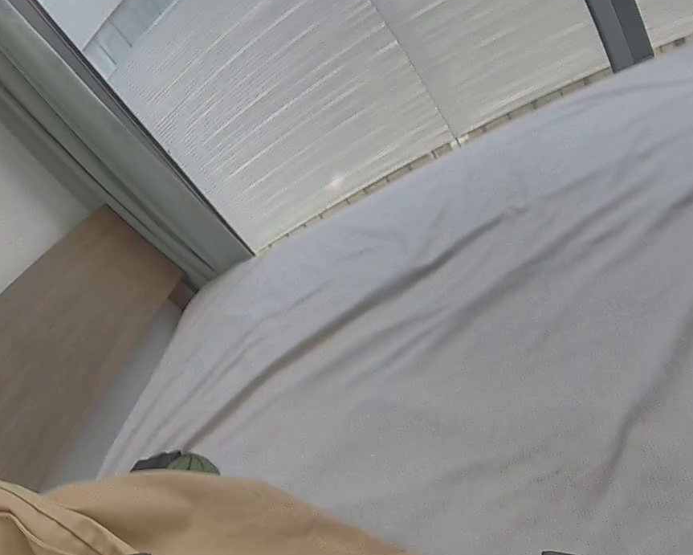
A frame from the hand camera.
What's the depth of the spot at pixel (586, 263) in this frame in m? No need to be exact. -> 0.49 metres, roughly.
which one closer to camera, the spot at pixel (81, 152) or the spot at pixel (407, 434)? -> The spot at pixel (407, 434).
Would the spot at pixel (48, 283) be more than 2 metres from the camera in this shot? Answer yes or no. -> no
From the camera's point of view, is the spot at pixel (332, 3) more than 2 metres away? Answer yes or no. -> no
Pick the farther one: the spot at pixel (387, 242) or the spot at pixel (609, 324). -> The spot at pixel (387, 242) is the more distant one.
How far is the spot at pixel (332, 3) to the spot at pixel (407, 434) in m? No need to be exact. -> ~1.16 metres
